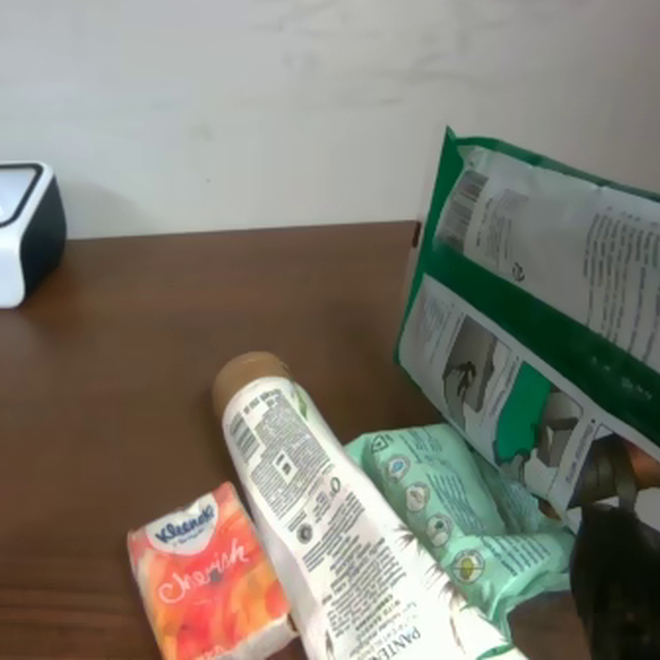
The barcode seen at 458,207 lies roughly 9.5 inches from the fingertips.
